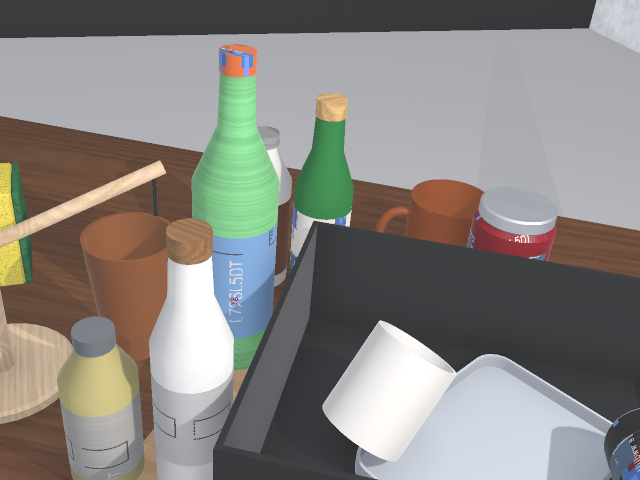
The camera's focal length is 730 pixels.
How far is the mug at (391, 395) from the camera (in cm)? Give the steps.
Physical span ≈ 7.4 cm
Endpoints: (348, 366), (426, 418)
Span in the image = √((426 - 348)² + (418 - 366)²) = 94 px
Distance from the camera = focal length · physical span / span in the image = 730 · 7.4 / 94 = 57.5 cm
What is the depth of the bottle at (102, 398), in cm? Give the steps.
Physical span ≈ 5.6 cm
Endpoints: (60, 402), (139, 396)
Span in the image = √((139 - 60)² + (402 - 396)²) = 79 px
Distance from the camera = focal length · physical span / span in the image = 730 · 5.6 / 79 = 51.7 cm
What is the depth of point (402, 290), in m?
0.727
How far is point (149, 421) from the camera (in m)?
0.635
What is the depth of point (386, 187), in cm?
104.3
